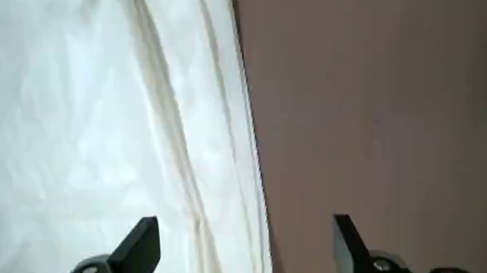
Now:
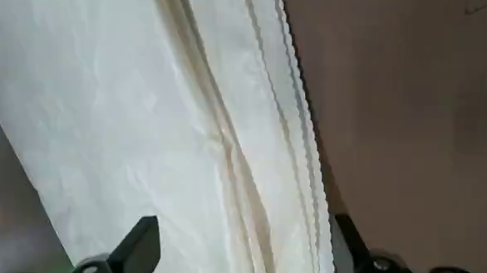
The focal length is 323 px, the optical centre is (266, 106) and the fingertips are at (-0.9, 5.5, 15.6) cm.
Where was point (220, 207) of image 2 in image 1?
[186, 268]
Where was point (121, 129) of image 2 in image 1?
[95, 194]
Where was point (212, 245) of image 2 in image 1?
out of view
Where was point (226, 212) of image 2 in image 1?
[190, 272]
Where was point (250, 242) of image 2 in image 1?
out of view
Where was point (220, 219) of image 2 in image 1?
out of view
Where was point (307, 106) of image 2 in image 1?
[263, 196]
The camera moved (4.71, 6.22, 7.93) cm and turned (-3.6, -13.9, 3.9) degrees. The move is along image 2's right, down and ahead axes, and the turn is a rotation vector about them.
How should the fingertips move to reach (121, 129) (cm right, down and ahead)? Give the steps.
Match in image 1: (95, 194)
Lens distortion: small
Without the rotation = (95, 194) rotated by (3.6, 13.9, -3.9) degrees = (192, 174)
Shift in x = 192 − 121 = 71 px
Pixels from centre = 192 − 266 = -74 px
Depth = (focal length × move right − pixels from centre × move ahead) ÷ shift = (323 × 4.71 − (-74) × 7.93) ÷ 71 = (1521.33 − (-586.82)) ÷ 71 = 2108.15 ÷ 71 = 29.7 cm
Right of the camera = (x − centre x) × depth ÷ focal length = (121 − 266) × 29.7 ÷ 323 = -13.3 cm
Down from the camera = (y − centre y) × depth ÷ focal length = (129 − 106) × 29.7 ÷ 323 = 2.1 cm
Offset = (right, down, depth) − fingertips = (-13.3, 2.1, 29.7) − (-0.9, 5.5, 15.6) = (-12.4, -3.4, 14.1) cm
Between the fingers? no
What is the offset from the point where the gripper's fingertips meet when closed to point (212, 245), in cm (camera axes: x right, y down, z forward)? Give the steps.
Match in image 1: out of view, so can't triangulate
Depth by eye ≈ 28.9 cm
Right of the camera = (x − centre x) × depth ÷ focal length = (212 − 266) × 28.9 ÷ 323 = -4.8 cm
Down from the camera = (y − centre y) × depth ÷ focal length = (245 − 106) × 28.9 ÷ 323 = 12.4 cm
Offset = (right, down, depth) − fingertips = (-4.8, 12.4, 28.9) − (-0.9, 5.5, 15.6) = (-3.9, 6.9, 13.3) cm
Between the fingers? no
